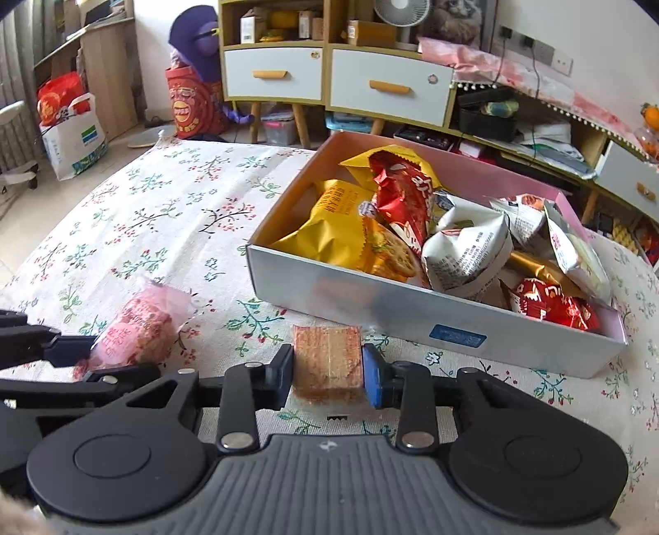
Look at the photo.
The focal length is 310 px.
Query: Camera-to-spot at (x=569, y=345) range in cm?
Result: 13.8 cm.
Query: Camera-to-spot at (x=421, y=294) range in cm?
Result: 14.7 cm.
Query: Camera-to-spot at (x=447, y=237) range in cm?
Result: 16.3 cm.
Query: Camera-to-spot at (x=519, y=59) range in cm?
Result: 71.6 cm.
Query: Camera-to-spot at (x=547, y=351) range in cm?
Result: 14.7 cm.
